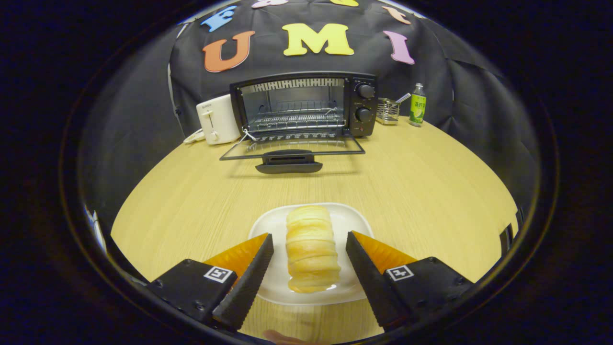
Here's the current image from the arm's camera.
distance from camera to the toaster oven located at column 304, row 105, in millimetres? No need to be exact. 477
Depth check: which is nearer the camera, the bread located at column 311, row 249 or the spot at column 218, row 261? spot at column 218, row 261
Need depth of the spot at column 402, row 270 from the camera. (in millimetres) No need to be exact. 63
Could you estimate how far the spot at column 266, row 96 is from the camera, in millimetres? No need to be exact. 418
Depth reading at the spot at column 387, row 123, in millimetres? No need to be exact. 484
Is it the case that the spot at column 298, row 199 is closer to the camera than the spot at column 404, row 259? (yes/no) No.
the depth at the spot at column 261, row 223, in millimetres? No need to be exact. 172
